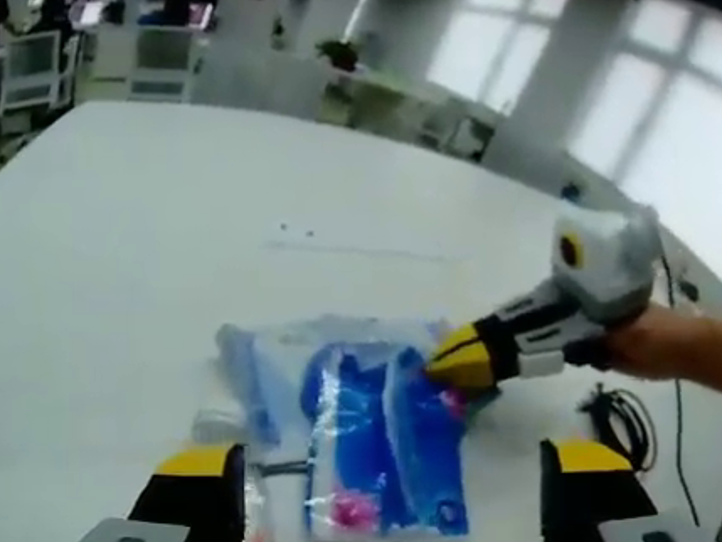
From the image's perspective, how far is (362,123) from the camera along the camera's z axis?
370.1cm

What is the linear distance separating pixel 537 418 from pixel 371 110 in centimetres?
370.8

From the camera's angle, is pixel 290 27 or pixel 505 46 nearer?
pixel 505 46

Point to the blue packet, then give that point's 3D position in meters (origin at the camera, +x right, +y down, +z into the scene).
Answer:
(386,440), at (0.015, 0.107, 0.210)

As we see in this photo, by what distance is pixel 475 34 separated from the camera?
3193 millimetres

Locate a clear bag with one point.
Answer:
[263,369]

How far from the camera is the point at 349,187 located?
604 mm

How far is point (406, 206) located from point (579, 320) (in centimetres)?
43.6

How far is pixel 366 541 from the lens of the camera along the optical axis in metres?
0.166

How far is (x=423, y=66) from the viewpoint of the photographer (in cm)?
396.5

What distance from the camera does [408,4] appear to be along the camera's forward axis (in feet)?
14.031

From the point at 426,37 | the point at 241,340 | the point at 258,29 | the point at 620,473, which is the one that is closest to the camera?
the point at 620,473

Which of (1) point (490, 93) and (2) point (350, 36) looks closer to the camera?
(1) point (490, 93)

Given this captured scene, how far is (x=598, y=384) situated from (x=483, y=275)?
0.230 meters

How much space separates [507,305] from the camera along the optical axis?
27.0 centimetres

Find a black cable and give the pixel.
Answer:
(631, 421)

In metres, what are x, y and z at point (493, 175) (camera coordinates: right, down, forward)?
(0.459, -0.338, 1.163)

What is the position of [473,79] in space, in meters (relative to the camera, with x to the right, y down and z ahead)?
(1.141, -2.028, 3.249)

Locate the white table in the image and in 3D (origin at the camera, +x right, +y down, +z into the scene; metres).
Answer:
(113, 251), at (-0.250, -0.024, 0.298)

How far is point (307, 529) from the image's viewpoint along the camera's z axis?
17.1 cm

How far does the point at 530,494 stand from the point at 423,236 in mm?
395
